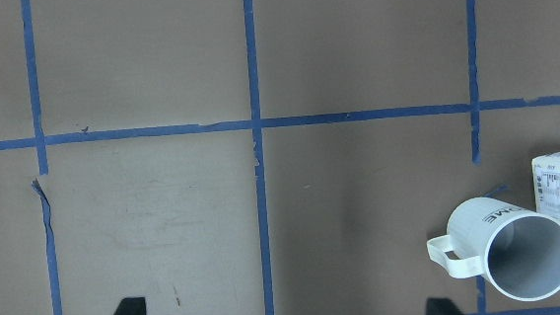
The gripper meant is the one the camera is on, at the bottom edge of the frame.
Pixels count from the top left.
What left-right shift would put the TCP in line with the cup at (506, 247)? [centimeters]
=> 27.2 centimetres to the right.
how far ahead along the gripper direction is the cup at (506, 247)
[centimeters]
=> About 34.0 centimetres.
